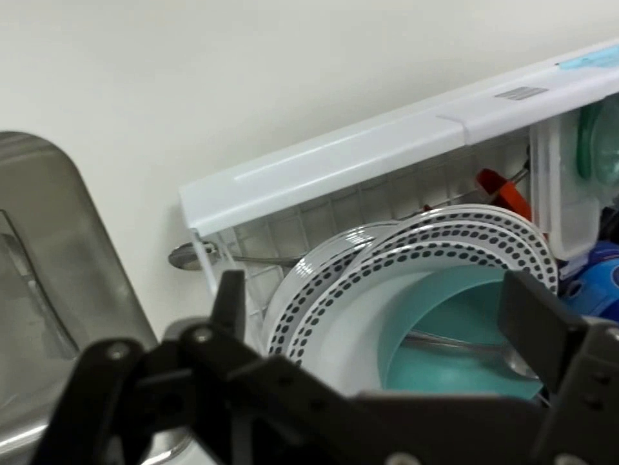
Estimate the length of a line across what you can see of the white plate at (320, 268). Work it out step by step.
Real span ≈ 15.5 cm
Edges: (262, 338), (363, 225)
Apparent span = √((363 − 262)² + (338 − 225)²) = 152 px
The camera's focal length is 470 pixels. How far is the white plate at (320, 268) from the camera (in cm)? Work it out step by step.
Depth = focal length × real span / apparent span = 470 × 15.5 / 152 = 47.9 cm
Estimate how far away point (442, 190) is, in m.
0.536
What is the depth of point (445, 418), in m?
0.090
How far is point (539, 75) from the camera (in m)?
0.433
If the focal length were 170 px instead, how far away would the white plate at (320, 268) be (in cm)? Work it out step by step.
Depth = focal length × real span / apparent span = 170 × 15.5 / 152 = 17.3 cm
